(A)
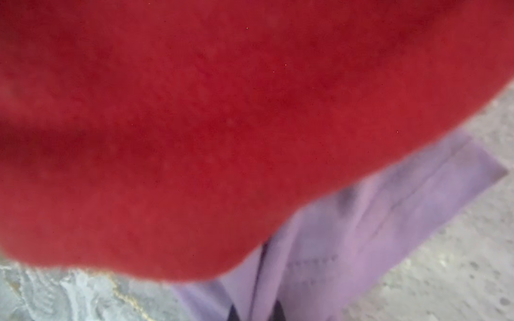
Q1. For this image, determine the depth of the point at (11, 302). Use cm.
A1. 11.2 cm.

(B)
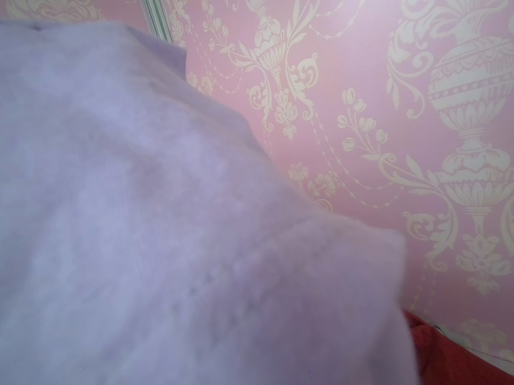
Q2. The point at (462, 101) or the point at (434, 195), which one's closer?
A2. The point at (462, 101).

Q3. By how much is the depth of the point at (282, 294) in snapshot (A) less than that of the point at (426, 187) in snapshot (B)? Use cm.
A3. 22.7 cm.

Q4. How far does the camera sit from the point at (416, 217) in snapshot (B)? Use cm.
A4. 34.9 cm.

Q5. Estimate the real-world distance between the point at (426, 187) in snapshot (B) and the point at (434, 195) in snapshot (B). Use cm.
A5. 1.4 cm.

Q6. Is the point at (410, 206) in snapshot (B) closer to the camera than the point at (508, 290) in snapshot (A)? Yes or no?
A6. No.

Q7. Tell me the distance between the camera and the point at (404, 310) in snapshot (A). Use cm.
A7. 10.0 cm.

